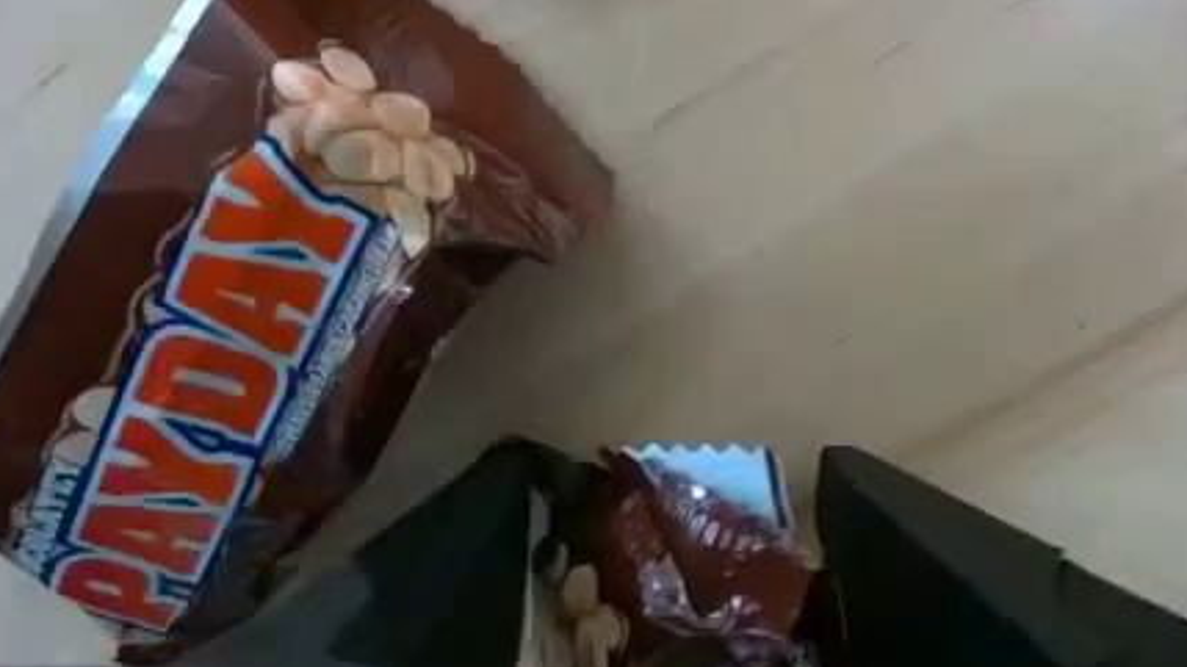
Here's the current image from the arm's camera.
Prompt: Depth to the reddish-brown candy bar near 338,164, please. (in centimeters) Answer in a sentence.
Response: Relative to the camera, the reddish-brown candy bar near 338,164 sits at a depth of 7.6 cm.

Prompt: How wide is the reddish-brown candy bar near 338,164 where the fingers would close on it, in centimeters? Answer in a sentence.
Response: For the reddish-brown candy bar near 338,164, the width is 3.4 cm.

